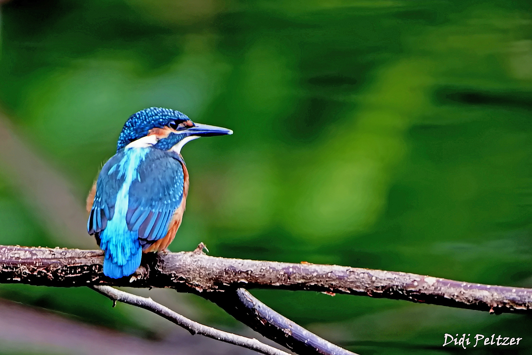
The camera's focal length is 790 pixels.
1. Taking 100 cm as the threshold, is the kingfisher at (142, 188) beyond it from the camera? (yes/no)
no
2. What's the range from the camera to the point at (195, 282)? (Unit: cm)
Roughly 43.8 cm from the viewpoint.
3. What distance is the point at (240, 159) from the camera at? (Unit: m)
About 0.695 m from the camera.
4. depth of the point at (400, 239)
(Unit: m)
0.688 m or so.
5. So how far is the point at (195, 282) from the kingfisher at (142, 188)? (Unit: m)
Estimated: 0.085 m.
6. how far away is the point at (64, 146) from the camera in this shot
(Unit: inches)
Roughly 27.6 in.
